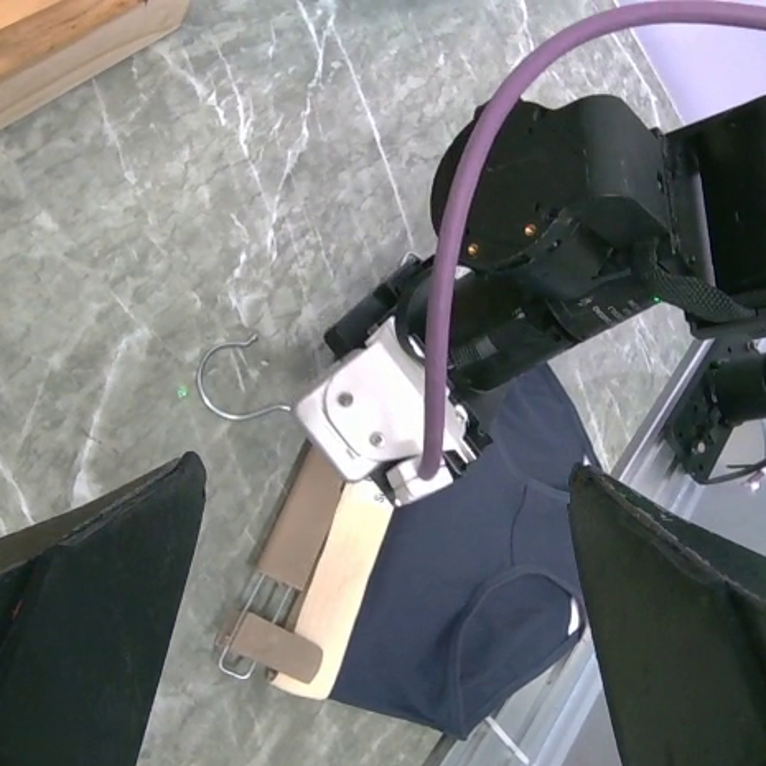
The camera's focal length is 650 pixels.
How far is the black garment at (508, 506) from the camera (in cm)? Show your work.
Actual size ≈ 27.3 cm
Edge pixels: (435, 727), (553, 372)
Size in the image = √((553 − 435)² + (727 − 372)²) = 374 px
Distance from the camera = focal length × actual size ÷ size in the image = 650 × 27.3 ÷ 374 = 47.4 cm
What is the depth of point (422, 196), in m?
0.483
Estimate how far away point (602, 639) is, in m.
0.123
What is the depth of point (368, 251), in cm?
44.6
